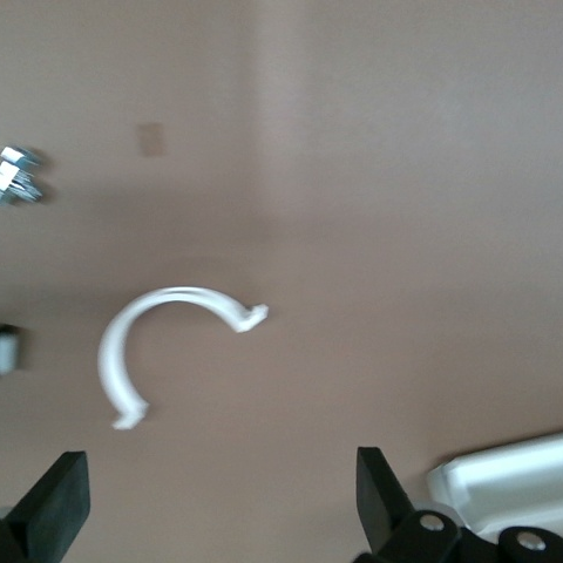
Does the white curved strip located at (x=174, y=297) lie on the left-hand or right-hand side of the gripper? left
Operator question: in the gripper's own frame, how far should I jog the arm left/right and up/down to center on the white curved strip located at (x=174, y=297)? 0.069 metres left and 0.026 metres up
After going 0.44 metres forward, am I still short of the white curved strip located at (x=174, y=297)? no
